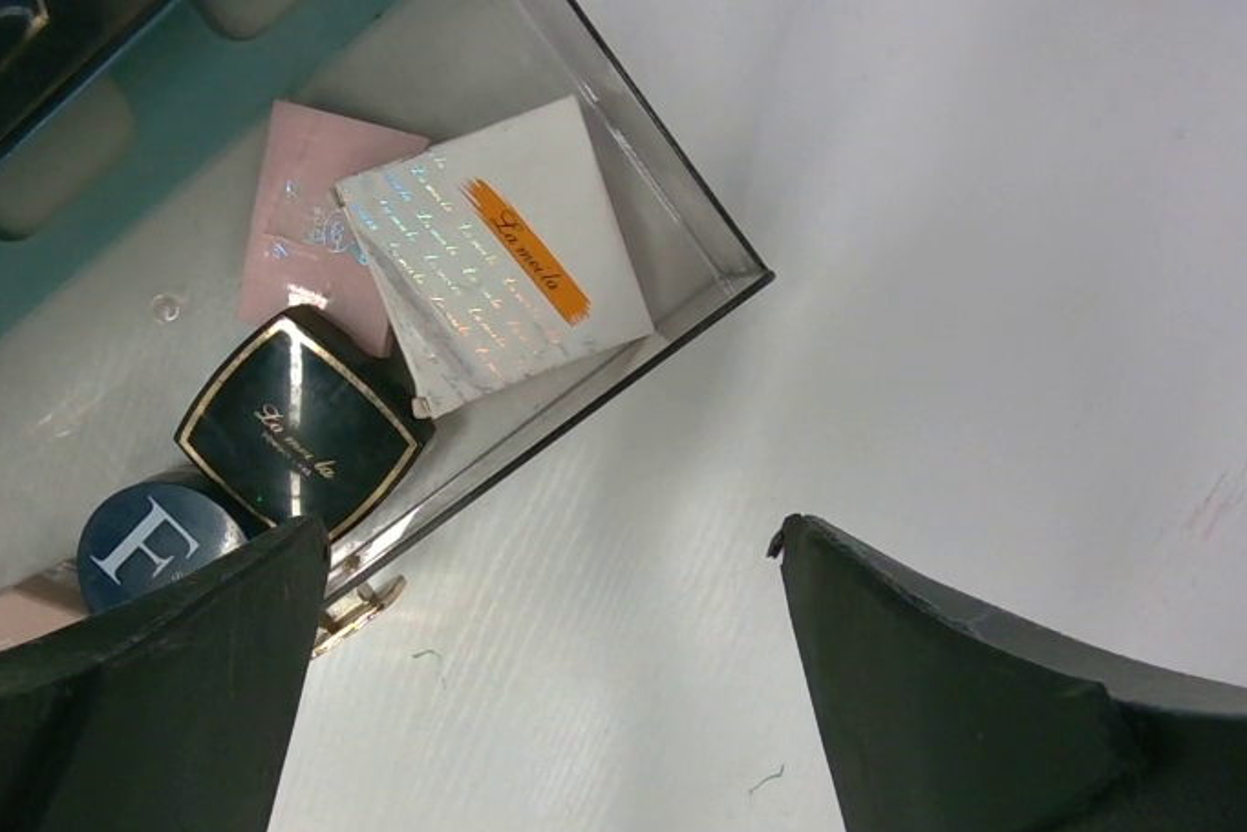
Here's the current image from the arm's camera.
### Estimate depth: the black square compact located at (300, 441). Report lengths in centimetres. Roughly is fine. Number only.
25

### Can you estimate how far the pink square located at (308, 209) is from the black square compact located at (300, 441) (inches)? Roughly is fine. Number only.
3

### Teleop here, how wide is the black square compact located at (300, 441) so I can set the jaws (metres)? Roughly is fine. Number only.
0.07

